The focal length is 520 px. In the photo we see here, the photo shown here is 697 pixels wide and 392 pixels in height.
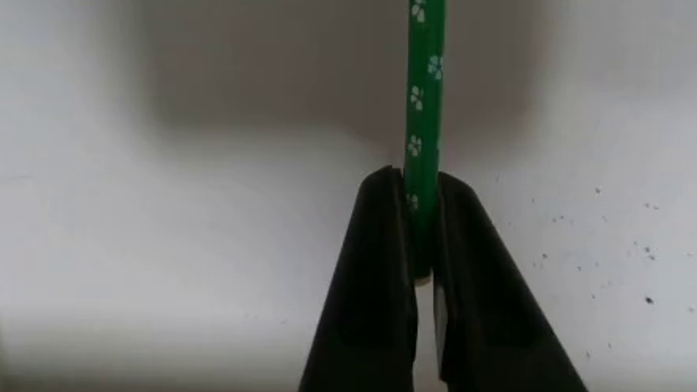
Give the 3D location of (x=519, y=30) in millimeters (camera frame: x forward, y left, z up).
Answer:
(123, -41, 40)

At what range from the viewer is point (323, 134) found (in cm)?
13.7

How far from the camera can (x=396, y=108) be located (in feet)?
0.43

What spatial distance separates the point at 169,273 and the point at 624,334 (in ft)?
0.48

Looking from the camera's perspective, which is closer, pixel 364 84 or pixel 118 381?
pixel 364 84

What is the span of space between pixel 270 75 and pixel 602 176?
0.305 feet

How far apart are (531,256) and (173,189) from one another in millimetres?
104

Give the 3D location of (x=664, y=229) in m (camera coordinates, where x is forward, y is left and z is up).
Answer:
(0.148, -0.093, -0.010)

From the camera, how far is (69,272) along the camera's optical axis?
6.22 inches

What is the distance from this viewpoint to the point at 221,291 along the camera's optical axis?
162 mm

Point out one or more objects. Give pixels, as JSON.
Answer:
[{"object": "green flower-printed chopstick", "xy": [421, 45]}]

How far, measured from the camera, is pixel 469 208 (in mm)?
111

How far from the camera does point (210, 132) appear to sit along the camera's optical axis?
5.43 inches

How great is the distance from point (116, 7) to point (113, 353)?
0.11 metres

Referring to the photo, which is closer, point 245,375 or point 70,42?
point 70,42

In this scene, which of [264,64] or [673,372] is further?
[673,372]

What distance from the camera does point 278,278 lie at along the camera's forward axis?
15.9cm

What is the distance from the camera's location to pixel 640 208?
0.14m
